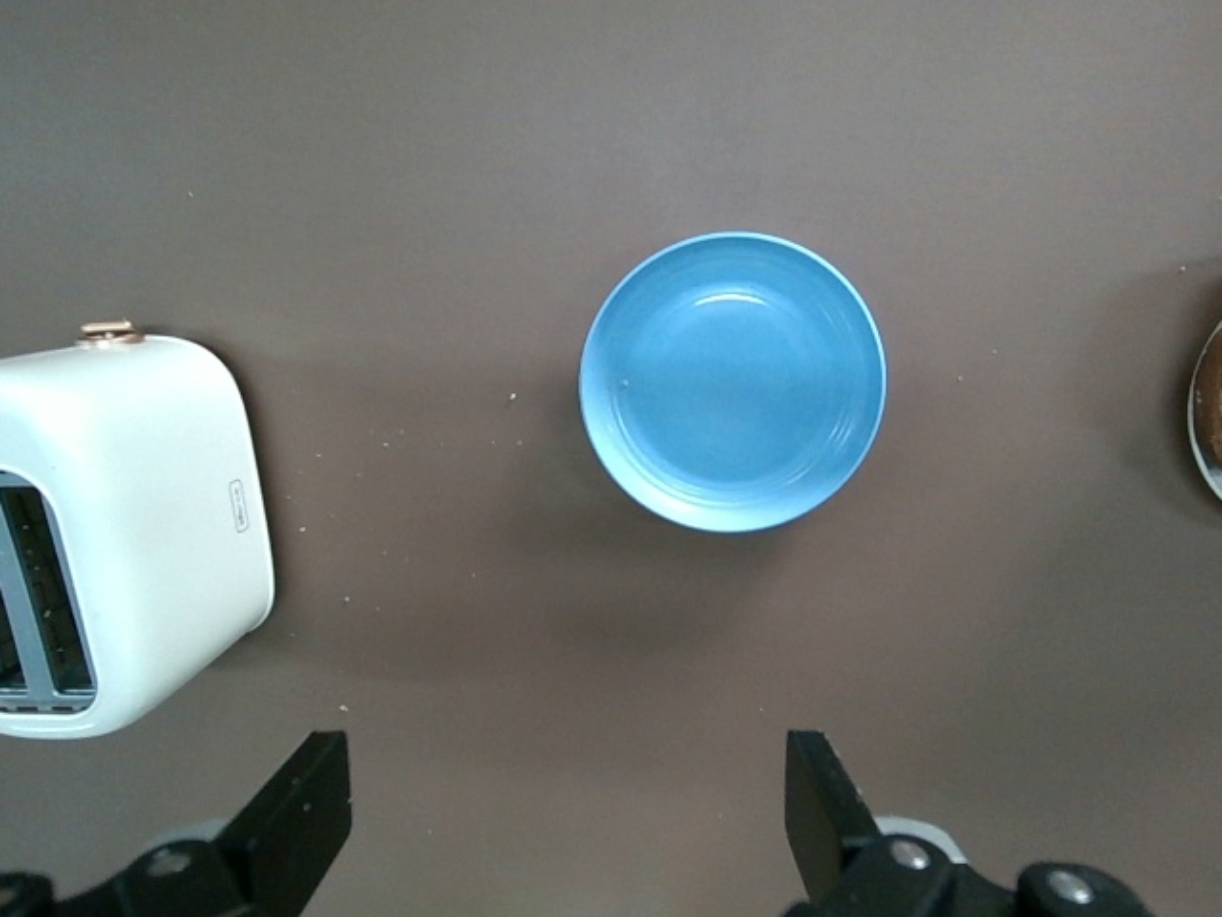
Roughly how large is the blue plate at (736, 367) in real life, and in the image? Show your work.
Physical size ≈ 19.6 cm
Opposite edges: (581, 382), (884, 382)
Size in pixels = 884 − 581 = 303 px
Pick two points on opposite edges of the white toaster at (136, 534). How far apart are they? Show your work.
Physical size ≈ 25.2 cm
Opposite edges: (136, 329), (136, 717)
Size in pixels = 717 − 329 = 388 px
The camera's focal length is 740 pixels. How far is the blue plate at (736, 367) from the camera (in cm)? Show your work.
Distance from the camera = focal length × physical size / size in pixels = 740 × 19.6 / 303 = 47.9 cm
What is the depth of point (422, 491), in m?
0.550
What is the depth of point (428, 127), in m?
0.478
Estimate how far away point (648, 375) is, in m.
0.504
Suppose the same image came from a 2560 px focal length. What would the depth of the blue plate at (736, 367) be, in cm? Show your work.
Distance from the camera = focal length × physical size / size in pixels = 2560 × 19.6 / 303 = 165.6 cm
